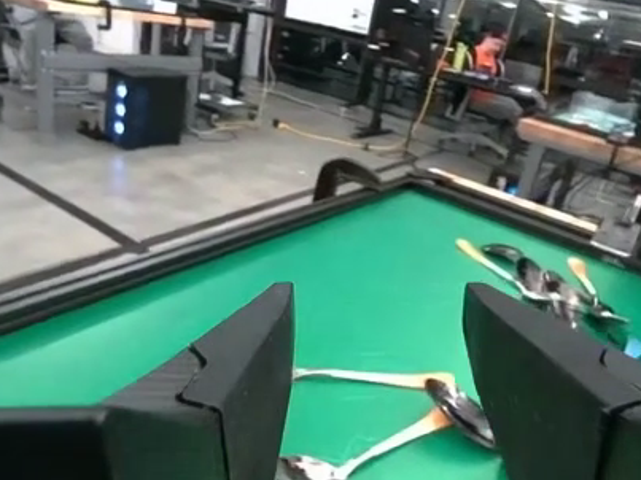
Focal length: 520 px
Going by the hand-eye camera, the hand must shift toward the spoon at pixel <463, 410> down.
The lateral correction needed for the spoon at pixel <463, 410> is to the right.
The remaining forward travel before the fingers are even with the spoon at pixel <463, 410> is 6.6 in.
